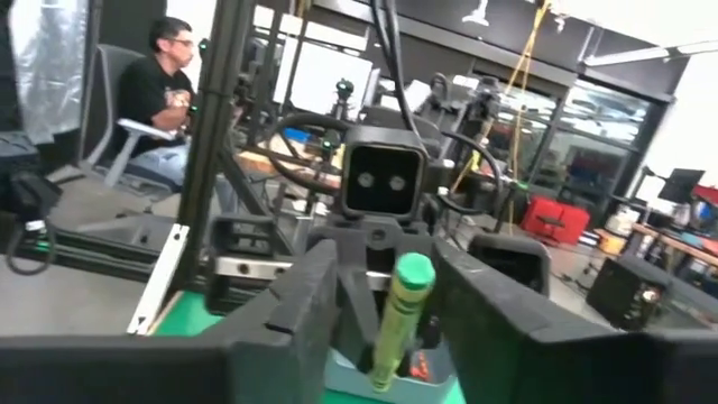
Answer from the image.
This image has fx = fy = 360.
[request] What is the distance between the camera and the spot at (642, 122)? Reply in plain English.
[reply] Approximately 16.0 feet.
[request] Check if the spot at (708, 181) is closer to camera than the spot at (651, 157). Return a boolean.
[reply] true
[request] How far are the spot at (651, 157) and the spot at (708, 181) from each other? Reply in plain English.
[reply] It's about 5.7 feet.
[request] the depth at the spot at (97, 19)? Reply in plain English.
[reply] That's 9.3 feet.
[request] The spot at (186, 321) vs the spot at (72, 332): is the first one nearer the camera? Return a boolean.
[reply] true
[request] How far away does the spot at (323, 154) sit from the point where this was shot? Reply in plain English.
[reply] I'd say 6.0 feet.
